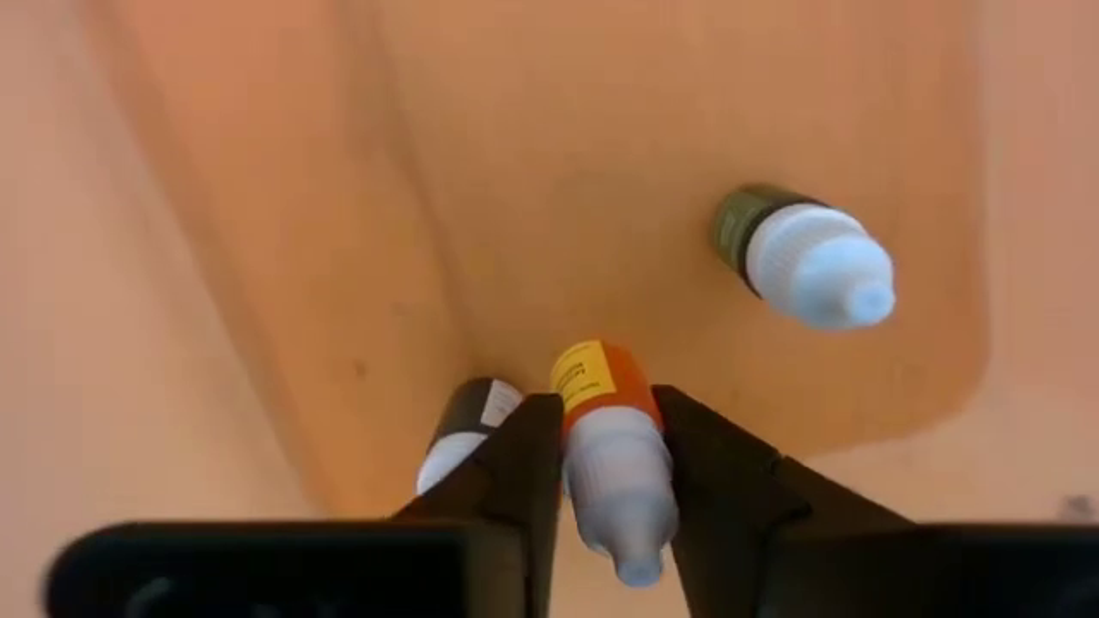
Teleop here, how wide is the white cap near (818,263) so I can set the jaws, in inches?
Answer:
About 0.8 inches
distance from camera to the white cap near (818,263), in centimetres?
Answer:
About 7.4 centimetres
